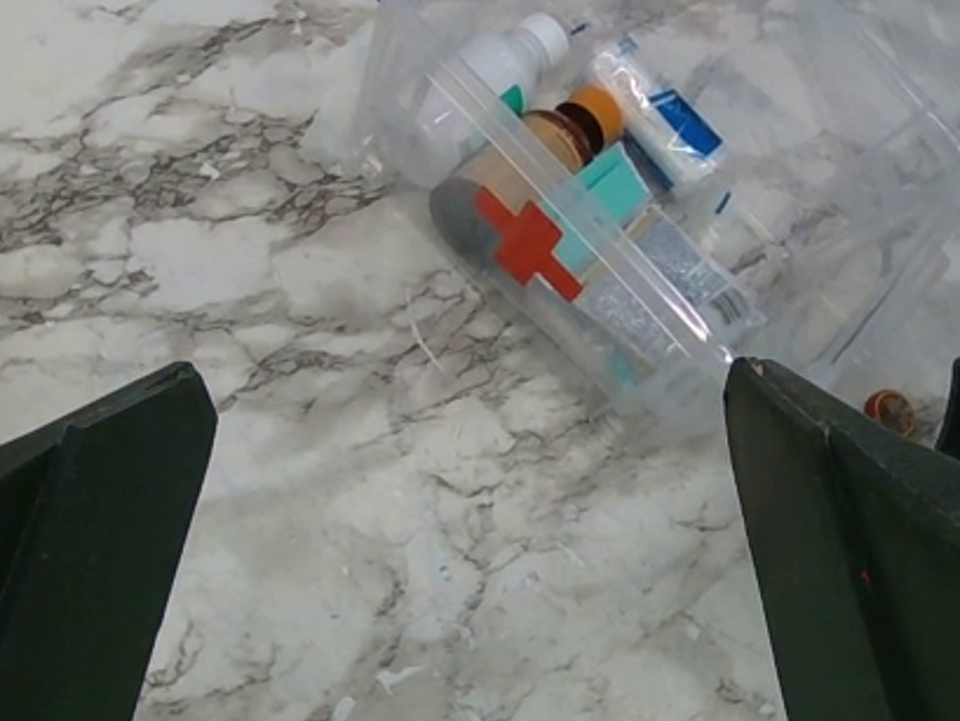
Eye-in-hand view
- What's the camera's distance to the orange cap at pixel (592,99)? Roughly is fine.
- 43 cm
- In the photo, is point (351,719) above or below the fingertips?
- below
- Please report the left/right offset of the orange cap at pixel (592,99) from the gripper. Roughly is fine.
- 5 cm to the right
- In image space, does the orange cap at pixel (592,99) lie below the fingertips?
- no
